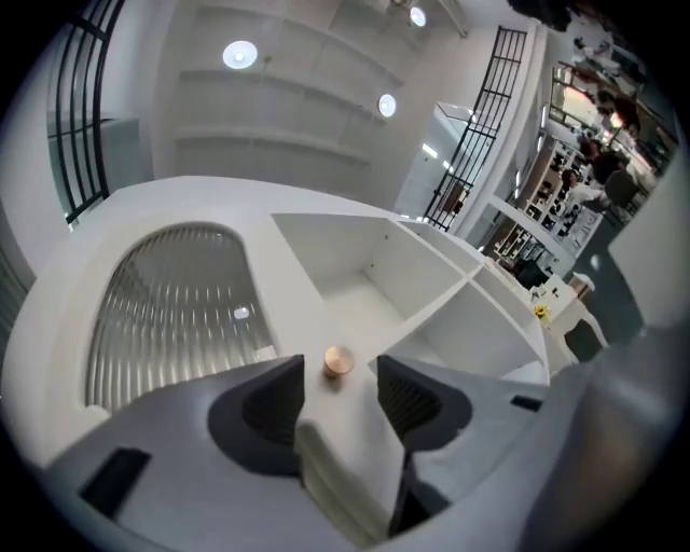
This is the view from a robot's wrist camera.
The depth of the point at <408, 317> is 0.54 metres.
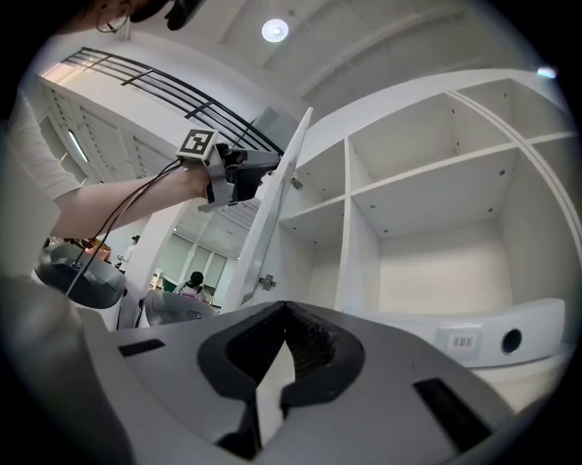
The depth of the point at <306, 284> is 0.55 metres.
